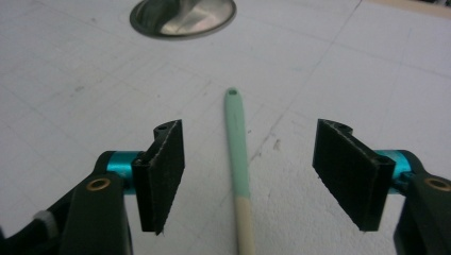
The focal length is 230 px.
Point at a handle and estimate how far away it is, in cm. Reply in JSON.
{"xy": [236, 132], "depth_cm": 19.0}
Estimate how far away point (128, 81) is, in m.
0.23
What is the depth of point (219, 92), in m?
0.22
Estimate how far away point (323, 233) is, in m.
0.14
